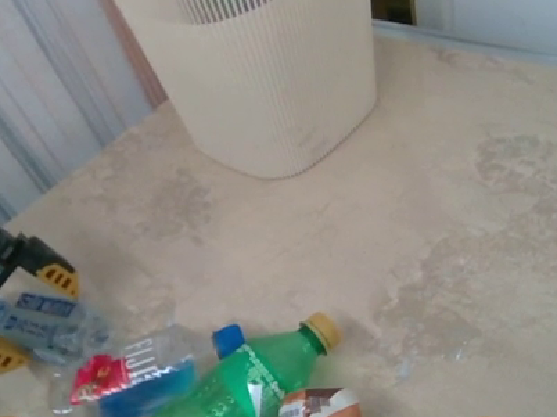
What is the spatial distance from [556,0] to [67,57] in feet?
2.088

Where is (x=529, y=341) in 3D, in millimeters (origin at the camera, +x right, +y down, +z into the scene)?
(187, 100, 413)

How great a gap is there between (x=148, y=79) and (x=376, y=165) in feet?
1.446

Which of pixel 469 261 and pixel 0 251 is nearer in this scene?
pixel 0 251

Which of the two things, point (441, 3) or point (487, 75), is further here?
point (441, 3)

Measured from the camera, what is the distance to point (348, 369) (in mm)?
433

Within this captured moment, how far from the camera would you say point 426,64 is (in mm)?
706

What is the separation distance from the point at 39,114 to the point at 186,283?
391 millimetres

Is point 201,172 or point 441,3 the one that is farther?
point 441,3

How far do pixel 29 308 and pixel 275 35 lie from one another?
0.325 meters

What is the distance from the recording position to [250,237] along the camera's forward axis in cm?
56.9

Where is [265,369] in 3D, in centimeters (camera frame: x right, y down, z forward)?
(-1.0, 11.6, 38.5)

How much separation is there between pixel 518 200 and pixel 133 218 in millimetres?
413

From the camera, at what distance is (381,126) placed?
641 millimetres

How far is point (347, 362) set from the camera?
438 millimetres

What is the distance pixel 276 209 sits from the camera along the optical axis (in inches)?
23.14

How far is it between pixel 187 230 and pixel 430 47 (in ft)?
1.293

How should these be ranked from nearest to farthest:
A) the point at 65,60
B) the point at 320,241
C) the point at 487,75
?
the point at 320,241 < the point at 487,75 < the point at 65,60

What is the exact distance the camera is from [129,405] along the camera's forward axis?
0.422 meters

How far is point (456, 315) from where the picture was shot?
1.456ft

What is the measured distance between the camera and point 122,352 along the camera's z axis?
16.80 inches

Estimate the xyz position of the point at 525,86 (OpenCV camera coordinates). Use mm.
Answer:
(269, -132, 623)

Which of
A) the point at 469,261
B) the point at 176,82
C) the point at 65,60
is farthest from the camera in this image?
the point at 65,60
